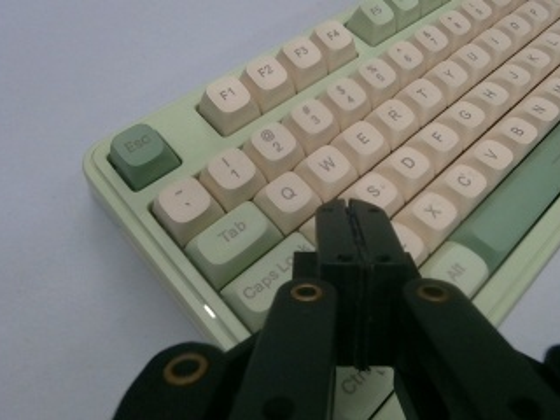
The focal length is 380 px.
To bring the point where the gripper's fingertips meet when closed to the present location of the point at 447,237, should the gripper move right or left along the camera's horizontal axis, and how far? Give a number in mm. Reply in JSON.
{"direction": "right", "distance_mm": 41}

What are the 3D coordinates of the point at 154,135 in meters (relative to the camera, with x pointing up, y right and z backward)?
(0.026, -0.043, -0.135)

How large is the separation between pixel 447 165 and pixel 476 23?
3.44 inches

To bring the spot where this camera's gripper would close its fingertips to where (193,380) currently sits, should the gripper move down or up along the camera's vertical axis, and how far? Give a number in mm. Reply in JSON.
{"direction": "down", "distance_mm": 17}

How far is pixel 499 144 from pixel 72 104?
200 mm

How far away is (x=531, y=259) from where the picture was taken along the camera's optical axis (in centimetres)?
12.5

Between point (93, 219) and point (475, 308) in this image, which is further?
point (93, 219)

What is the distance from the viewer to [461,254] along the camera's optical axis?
121mm

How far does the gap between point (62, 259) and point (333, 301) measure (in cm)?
12.8

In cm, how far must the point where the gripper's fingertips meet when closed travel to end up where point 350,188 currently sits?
2.8

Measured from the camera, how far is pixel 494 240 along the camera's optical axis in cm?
12.4

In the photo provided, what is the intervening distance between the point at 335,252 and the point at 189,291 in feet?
0.20

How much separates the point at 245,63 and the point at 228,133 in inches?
1.47

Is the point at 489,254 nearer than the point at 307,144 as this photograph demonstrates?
Yes

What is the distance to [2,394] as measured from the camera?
129 millimetres

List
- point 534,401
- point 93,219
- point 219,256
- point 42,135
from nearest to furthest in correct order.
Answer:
point 534,401, point 219,256, point 93,219, point 42,135

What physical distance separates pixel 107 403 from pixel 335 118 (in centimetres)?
12.8

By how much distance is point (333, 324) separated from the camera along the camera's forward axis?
62 millimetres

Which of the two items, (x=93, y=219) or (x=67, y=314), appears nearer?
(x=67, y=314)

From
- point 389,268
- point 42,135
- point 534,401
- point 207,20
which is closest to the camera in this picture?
point 534,401

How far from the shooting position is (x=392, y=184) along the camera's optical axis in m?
0.13

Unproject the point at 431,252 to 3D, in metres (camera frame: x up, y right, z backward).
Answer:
(-0.014, 0.051, -0.124)

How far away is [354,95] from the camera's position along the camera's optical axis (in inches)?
5.93

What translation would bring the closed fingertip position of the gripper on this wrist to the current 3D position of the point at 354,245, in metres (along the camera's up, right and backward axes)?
(0.000, -0.001, 0.031)

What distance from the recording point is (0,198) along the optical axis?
0.17m

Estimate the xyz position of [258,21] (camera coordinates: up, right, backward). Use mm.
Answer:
(115, -13, -233)

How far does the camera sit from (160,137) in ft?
0.45
